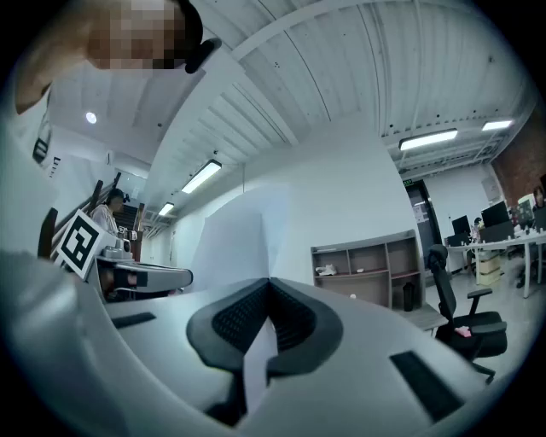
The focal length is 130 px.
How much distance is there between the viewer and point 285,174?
5.481ft

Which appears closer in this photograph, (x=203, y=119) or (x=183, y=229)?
(x=203, y=119)

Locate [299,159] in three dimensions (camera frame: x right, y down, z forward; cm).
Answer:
(36.2, -76.4, 159.6)

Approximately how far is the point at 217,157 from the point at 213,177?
647mm

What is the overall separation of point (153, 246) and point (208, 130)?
6.917 metres

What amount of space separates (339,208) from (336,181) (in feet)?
0.999

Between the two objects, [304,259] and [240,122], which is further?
[240,122]

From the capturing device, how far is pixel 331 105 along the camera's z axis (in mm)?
1237

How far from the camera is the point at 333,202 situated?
1241mm

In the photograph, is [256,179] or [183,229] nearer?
[256,179]

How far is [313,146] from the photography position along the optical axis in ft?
4.955

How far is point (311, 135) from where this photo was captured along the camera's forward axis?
1.558m

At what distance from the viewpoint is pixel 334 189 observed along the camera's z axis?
1256mm

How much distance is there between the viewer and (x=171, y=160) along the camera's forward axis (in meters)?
1.901

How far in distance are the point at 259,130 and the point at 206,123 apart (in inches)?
29.89

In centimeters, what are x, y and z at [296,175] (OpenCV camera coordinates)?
(31.4, -52.7, 156.7)

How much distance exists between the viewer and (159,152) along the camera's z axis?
139.3cm
